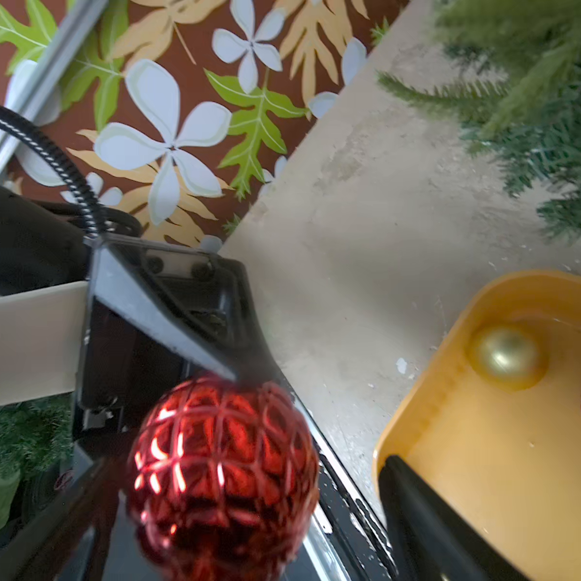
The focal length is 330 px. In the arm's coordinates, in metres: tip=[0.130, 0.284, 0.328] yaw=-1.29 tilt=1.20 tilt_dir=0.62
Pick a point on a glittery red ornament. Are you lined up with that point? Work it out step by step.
Glittery red ornament: pixel (224, 465)
Where the gripper would land if lowered vertically: (248, 475)
Offset right in the picture ≈ 0.008 m (as if seen from straight overhead; perspective puts the point's pixel left of the landing spot)
Offset up in the picture ≈ 0.000 m
Picture right, in the arm's axes = (cos(yaw), sin(yaw)) = (cos(-1.29), sin(-1.29)) = (0.277, -0.961)
Picture up, in the arm's axes = (-sin(yaw), cos(yaw)) = (0.961, 0.277)
Move = offset right · picture right + offset up · picture up = 0.008 · (0.277, -0.961) + 0.000 · (0.961, 0.277) = (0.002, -0.008) m
Target = tip + move = (0.130, 0.284) + (0.002, -0.008) = (0.132, 0.276) m
Distance to move = √(0.002² + (-0.008)²) = 0.008 m
Lined up (within 0.02 m)? 0.008 < 0.02, so yes
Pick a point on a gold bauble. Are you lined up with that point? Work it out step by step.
Gold bauble: pixel (508, 358)
Where the gripper would land if lowered vertically: (248, 475)
Offset right in the picture ≈ 0.073 m
Offset up in the picture ≈ 0.106 m
Picture right, in the arm's axes = (cos(yaw), sin(yaw)) = (cos(-1.29), sin(-1.29)) = (0.277, -0.961)
Picture up, in the arm's axes = (-sin(yaw), cos(yaw)) = (0.961, 0.277)
Move = offset right · picture right + offset up · picture up = 0.073 · (0.277, -0.961) + 0.106 · (0.961, 0.277) = (0.122, -0.041) m
Target = tip + move = (0.130, 0.284) + (0.122, -0.041) = (0.252, 0.243) m
Distance to move = √(0.122² + (-0.041)²) = 0.129 m
Lined up (within 0.02 m)? 0.129 ≥ 0.02, so no
